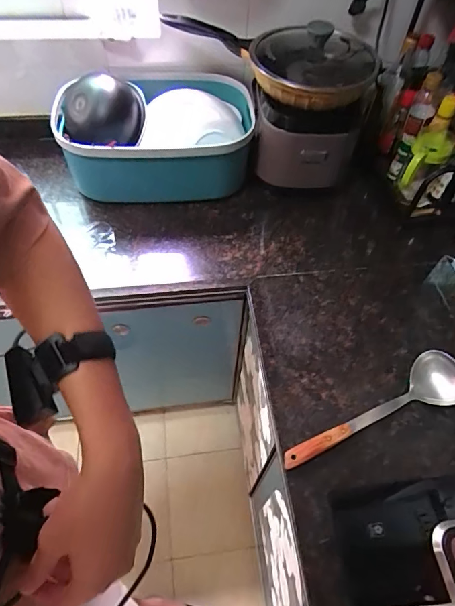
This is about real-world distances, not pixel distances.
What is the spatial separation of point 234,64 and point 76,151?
383 mm

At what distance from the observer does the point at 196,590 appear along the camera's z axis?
1.133m

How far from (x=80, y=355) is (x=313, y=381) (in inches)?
18.21

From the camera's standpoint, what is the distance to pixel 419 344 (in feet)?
2.435

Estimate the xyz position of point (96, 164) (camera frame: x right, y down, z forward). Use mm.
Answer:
(-286, -303, 874)

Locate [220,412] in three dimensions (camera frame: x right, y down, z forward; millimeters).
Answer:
(-25, 392, 1425)

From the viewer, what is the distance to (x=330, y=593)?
1.708ft

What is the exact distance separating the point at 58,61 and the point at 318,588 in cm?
119.3

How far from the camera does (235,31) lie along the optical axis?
2.651 feet

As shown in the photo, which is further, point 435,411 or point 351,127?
point 351,127

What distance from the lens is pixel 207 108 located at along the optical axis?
886 millimetres

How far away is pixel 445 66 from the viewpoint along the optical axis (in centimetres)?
92.7

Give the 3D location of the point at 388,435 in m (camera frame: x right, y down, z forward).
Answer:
(0.264, 0.217, 0.654)

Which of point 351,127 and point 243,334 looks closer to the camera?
point 351,127

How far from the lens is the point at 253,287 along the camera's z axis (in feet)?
2.624

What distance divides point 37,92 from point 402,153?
93.7 centimetres

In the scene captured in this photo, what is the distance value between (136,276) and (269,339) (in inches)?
18.13

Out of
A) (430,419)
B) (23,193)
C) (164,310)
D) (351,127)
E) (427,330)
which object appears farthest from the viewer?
(164,310)

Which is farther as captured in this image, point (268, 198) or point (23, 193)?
point (268, 198)

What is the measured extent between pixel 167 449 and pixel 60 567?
3.413 ft

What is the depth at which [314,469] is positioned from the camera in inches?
24.18

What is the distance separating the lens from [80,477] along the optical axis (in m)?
0.322

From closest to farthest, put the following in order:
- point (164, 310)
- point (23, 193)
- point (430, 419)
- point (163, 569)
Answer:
point (23, 193) → point (430, 419) → point (163, 569) → point (164, 310)
